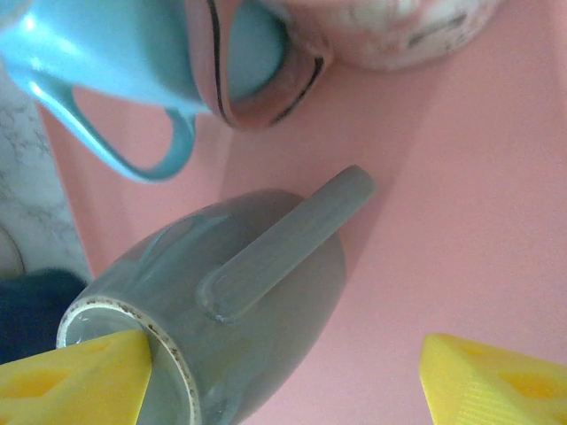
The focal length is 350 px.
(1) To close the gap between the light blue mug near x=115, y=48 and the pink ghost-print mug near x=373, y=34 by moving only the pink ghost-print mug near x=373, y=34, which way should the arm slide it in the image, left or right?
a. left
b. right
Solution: a.
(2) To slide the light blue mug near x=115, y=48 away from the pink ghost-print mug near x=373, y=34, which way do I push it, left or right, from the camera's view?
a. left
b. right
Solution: a.
